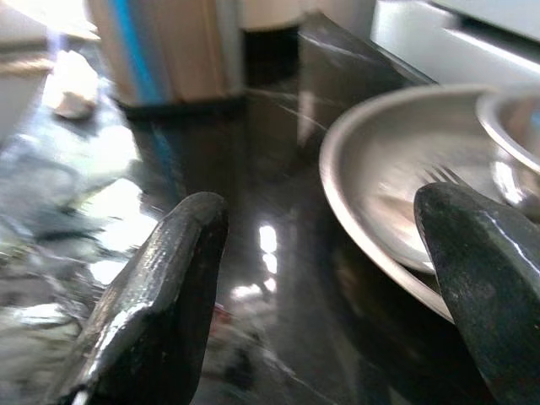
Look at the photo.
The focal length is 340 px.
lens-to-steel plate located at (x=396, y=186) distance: 0.188m
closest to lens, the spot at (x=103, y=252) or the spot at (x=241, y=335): the spot at (x=241, y=335)
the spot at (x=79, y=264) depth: 0.167m
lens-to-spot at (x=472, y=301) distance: 0.070m
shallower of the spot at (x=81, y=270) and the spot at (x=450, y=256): the spot at (x=450, y=256)
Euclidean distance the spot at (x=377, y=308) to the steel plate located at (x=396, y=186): 0.075m
